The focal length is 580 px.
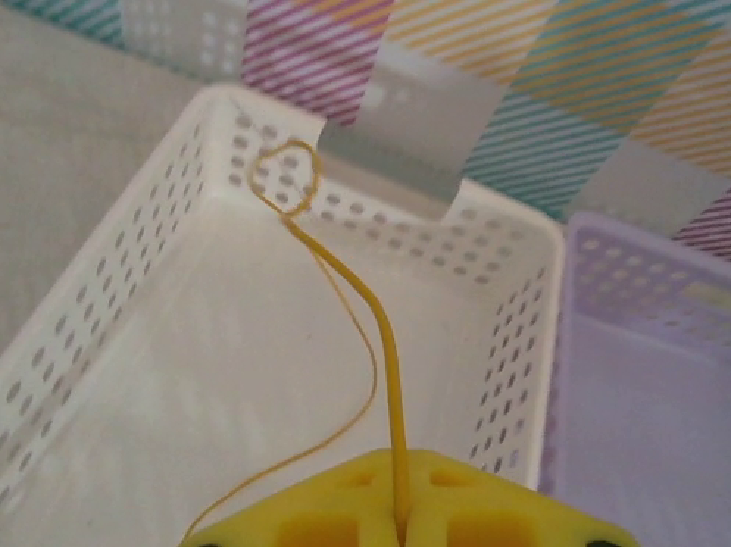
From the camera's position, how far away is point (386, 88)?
395 mm

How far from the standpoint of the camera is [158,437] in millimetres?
287

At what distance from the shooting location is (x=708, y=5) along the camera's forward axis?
296 millimetres

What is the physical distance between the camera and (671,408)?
1.204 feet

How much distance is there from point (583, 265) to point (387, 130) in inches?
6.81

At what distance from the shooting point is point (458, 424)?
0.325m

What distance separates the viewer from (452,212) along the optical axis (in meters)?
0.320

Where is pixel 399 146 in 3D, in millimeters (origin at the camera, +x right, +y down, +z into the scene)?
(26, -96, 435)

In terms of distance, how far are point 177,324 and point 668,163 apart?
0.334m

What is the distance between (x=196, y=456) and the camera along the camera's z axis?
286 mm

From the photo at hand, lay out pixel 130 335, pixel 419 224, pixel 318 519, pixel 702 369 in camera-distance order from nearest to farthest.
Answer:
1. pixel 318 519
2. pixel 130 335
3. pixel 419 224
4. pixel 702 369

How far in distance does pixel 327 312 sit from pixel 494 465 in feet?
0.421

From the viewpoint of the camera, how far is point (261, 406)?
30.6 cm

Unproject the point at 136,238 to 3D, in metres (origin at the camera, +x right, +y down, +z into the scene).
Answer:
(-0.108, -0.017, 0.279)

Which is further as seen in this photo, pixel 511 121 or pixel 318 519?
pixel 511 121

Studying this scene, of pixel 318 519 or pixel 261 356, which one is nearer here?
pixel 318 519

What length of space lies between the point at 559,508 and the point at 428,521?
0.65 inches

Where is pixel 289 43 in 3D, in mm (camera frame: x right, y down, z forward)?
(-51, -154, 385)

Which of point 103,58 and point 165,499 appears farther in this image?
point 103,58

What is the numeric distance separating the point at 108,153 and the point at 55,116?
4.2 centimetres

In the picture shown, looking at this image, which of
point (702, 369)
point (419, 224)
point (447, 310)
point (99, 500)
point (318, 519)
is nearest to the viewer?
point (318, 519)

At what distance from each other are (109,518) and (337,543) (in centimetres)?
23.5

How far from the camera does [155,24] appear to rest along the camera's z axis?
1.314 feet
